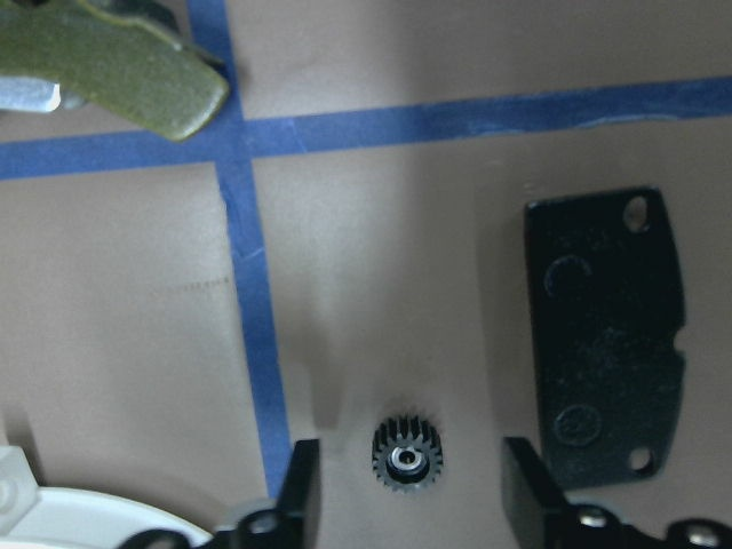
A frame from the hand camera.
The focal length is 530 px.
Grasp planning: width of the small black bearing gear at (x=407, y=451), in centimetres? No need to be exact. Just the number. 2
